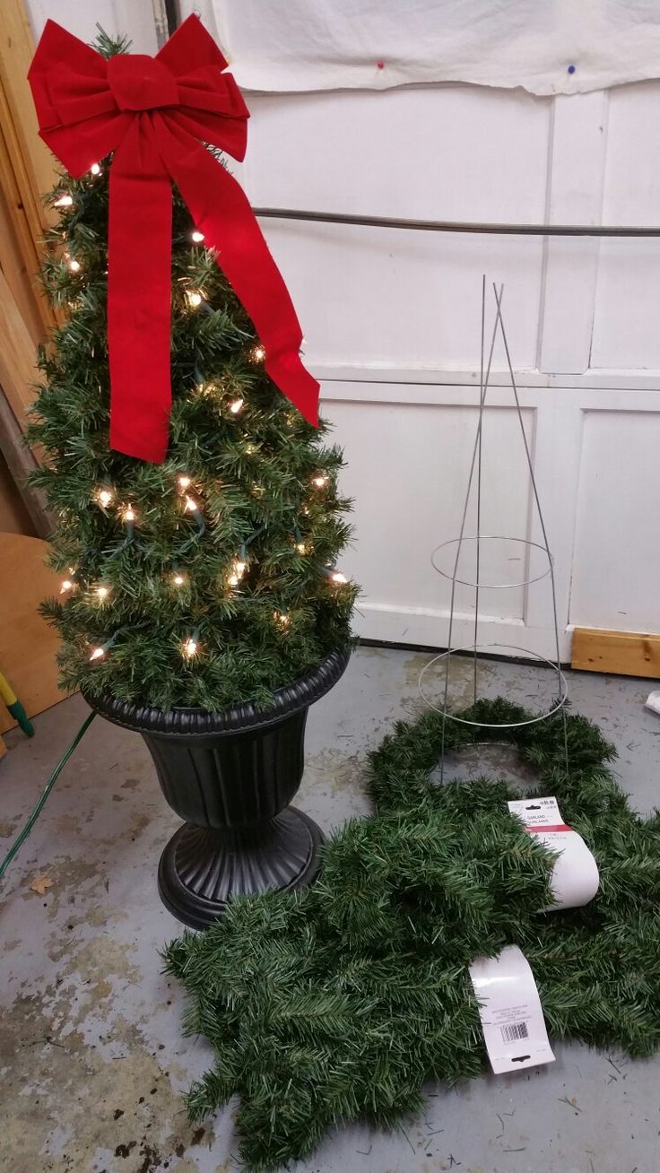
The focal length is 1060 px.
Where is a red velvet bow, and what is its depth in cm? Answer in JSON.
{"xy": [141, 210], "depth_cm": 126.6}
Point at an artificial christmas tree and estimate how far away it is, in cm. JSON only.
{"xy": [220, 482], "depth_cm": 136.1}
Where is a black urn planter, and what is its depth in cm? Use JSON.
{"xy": [231, 795], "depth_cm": 154.8}
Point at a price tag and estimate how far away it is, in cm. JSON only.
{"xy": [510, 1012], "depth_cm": 141.9}
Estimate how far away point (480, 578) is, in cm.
221.9
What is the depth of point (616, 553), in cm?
210.5
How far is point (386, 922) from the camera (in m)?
1.433
